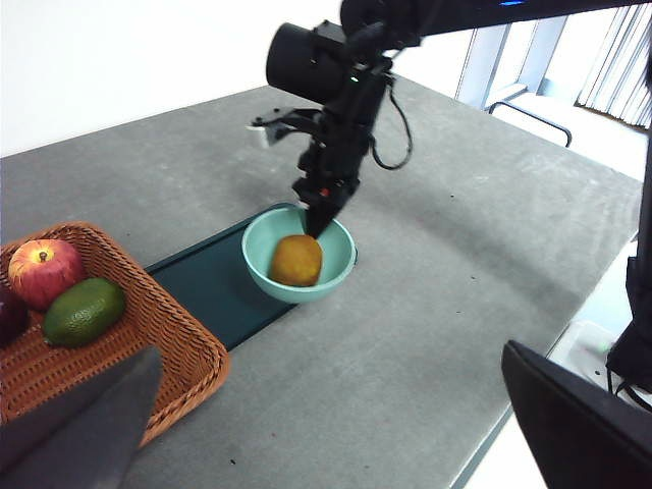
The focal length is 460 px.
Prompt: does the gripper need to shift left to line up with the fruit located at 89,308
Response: Yes.

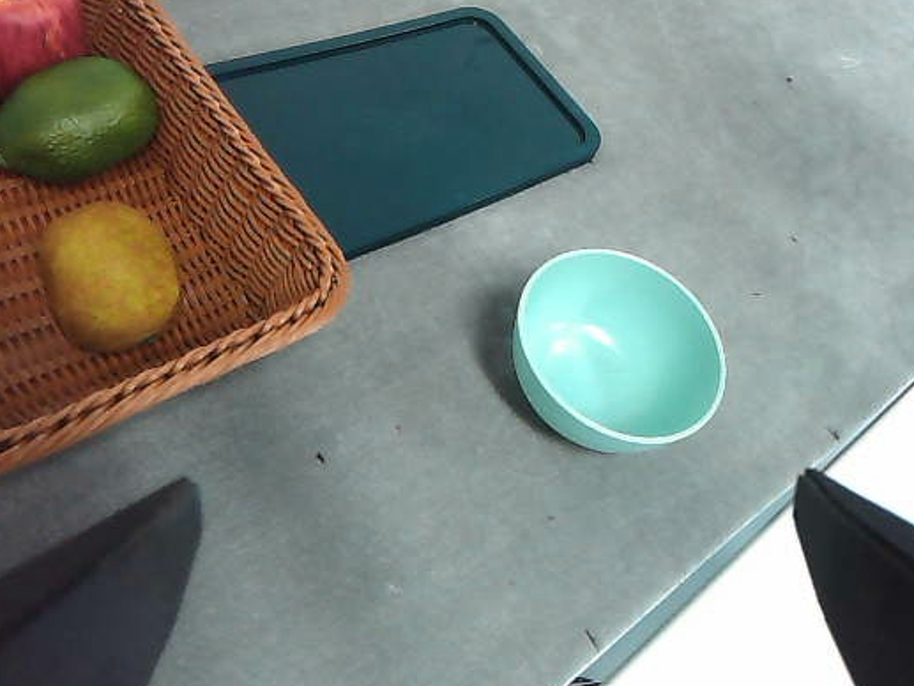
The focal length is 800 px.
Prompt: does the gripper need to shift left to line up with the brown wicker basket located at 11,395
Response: Yes.

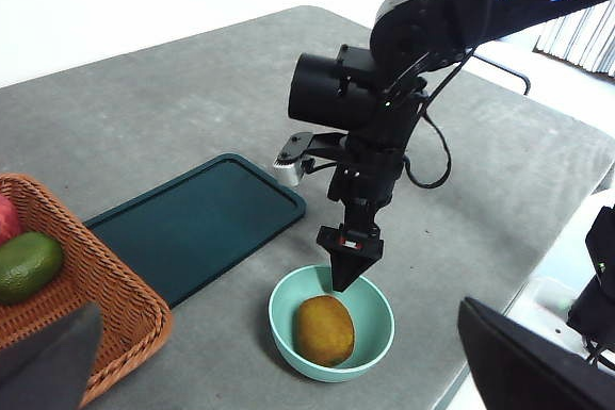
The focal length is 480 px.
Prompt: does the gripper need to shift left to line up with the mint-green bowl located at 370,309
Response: No.

